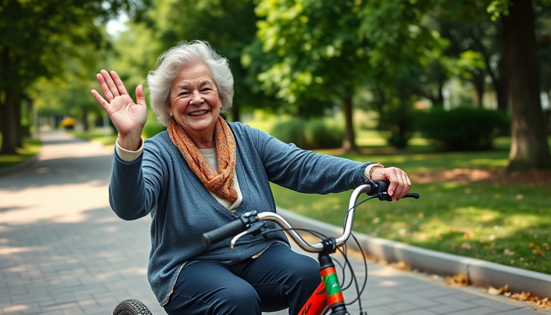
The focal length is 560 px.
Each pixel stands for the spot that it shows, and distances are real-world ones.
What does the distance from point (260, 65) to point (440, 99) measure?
1903 centimetres

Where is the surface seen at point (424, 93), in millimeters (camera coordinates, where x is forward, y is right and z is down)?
(37156, 9831, -4237)

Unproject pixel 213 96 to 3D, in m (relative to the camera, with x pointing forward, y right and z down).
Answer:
(2.67, -0.29, -0.29)

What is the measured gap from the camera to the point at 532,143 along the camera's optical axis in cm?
1050

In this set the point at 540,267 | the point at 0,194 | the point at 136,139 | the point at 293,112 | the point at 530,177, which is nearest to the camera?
the point at 136,139

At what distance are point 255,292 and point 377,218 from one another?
16.2ft

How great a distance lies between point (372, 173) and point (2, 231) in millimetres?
7032

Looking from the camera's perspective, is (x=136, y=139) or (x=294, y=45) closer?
(x=136, y=139)

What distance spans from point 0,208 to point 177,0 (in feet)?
53.2

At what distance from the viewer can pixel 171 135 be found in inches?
104

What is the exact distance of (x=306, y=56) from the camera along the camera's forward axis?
15.2 m

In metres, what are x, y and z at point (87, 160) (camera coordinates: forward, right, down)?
(21.25, -7.11, 0.13)

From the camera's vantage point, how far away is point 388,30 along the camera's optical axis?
9227 millimetres

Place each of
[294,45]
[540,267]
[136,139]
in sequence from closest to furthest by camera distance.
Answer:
[136,139]
[540,267]
[294,45]

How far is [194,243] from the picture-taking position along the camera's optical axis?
2486 mm

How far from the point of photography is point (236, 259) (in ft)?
8.34

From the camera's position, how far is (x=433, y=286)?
15.5ft

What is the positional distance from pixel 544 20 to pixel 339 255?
1016 inches

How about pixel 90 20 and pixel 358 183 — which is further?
pixel 90 20

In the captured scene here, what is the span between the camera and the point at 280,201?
9.40 m

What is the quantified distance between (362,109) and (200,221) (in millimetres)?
41893

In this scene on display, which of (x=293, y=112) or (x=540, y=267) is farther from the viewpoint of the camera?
(x=293, y=112)

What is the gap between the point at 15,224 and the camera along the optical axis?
854 cm
